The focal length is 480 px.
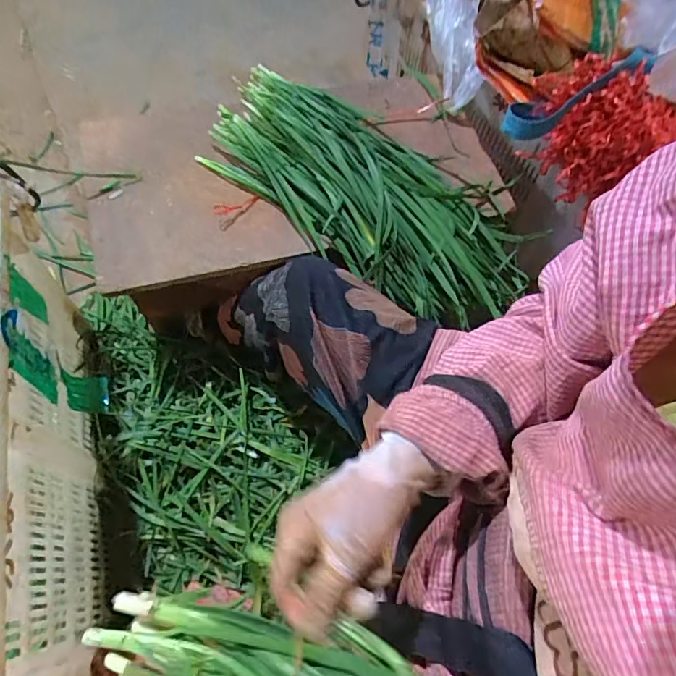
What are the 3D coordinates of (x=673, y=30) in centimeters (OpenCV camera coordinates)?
(41.2, -37.7, 58.6)

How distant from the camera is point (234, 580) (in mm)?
692

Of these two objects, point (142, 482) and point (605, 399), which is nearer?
point (605, 399)

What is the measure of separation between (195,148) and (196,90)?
2.164 ft

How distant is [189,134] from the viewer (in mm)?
674

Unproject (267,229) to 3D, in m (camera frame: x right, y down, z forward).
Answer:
(-0.095, -0.146, 0.645)

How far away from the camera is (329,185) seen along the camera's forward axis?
0.63m

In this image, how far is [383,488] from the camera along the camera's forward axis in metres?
0.29

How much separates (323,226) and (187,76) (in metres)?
0.82

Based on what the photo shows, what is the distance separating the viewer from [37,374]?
0.55 metres

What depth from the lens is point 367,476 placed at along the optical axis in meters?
0.29

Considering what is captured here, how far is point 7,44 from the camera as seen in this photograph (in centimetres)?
111.1

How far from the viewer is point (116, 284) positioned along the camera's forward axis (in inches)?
23.35

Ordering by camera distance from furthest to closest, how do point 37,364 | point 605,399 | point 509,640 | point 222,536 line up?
point 222,536 → point 37,364 → point 509,640 → point 605,399

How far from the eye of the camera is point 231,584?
69.1cm

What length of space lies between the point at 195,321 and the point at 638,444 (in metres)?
0.69

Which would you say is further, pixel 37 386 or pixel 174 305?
pixel 174 305

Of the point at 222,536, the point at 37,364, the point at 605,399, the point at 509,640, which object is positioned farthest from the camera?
the point at 222,536

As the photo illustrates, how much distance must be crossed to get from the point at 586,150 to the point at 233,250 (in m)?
0.44

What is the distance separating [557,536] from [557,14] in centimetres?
62.6

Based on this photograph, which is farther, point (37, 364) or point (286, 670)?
point (37, 364)

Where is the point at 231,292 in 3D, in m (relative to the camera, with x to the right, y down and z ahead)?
(-0.165, -0.071, 0.741)

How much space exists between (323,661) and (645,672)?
161 millimetres
